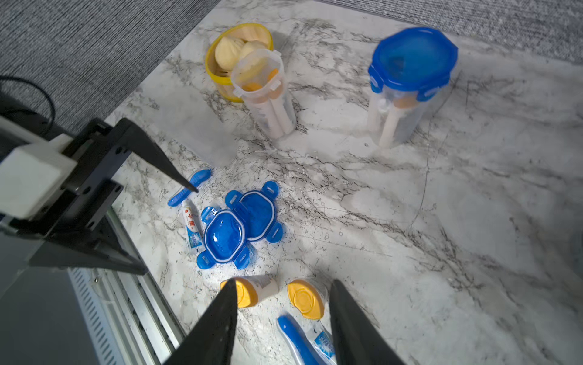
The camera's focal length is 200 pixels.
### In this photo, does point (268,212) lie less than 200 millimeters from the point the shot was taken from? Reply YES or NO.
NO

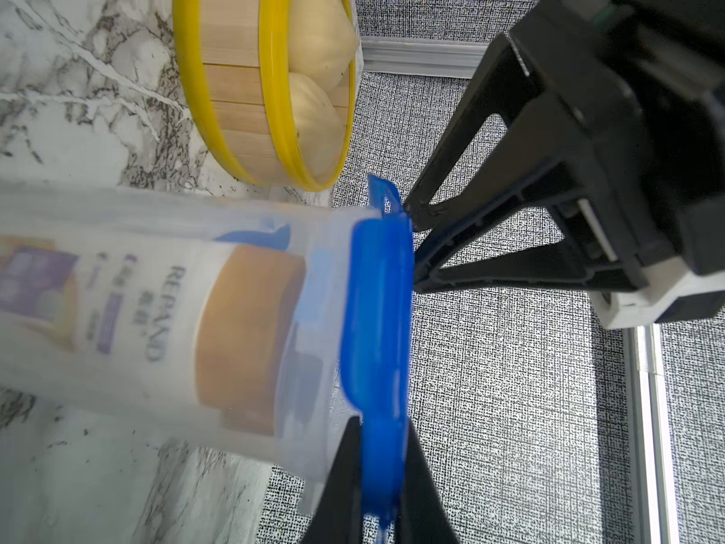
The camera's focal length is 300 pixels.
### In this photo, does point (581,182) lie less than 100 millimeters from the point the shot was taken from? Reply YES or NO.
YES

